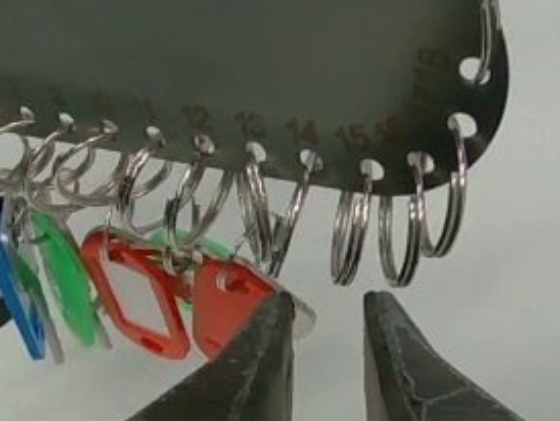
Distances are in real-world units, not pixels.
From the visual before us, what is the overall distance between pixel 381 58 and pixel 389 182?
1.9 centimetres

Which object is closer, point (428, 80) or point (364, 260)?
point (428, 80)

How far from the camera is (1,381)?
29.2 centimetres

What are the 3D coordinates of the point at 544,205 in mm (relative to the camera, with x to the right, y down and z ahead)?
(122, -2, 360)

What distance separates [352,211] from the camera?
0.406ft

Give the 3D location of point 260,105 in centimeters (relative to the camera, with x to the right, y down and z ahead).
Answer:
(-0.3, -1.6, 12.2)

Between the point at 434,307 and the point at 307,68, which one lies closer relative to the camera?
the point at 307,68

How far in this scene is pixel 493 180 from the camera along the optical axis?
36.6 cm

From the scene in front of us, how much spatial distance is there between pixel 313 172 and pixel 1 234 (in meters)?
0.098

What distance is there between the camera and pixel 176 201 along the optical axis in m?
0.147

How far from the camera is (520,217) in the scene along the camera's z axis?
1.159ft

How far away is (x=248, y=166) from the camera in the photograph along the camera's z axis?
13.0 centimetres

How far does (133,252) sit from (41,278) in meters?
0.037

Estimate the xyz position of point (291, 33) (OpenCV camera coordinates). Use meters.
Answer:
(0.002, -0.025, 0.112)

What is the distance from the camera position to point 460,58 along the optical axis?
0.102 meters

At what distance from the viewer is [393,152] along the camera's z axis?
114 mm

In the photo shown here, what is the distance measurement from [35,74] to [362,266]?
8.17 inches

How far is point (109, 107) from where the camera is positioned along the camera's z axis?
14.1cm

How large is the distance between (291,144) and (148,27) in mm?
29

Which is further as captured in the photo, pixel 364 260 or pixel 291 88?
pixel 364 260

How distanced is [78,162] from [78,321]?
38mm
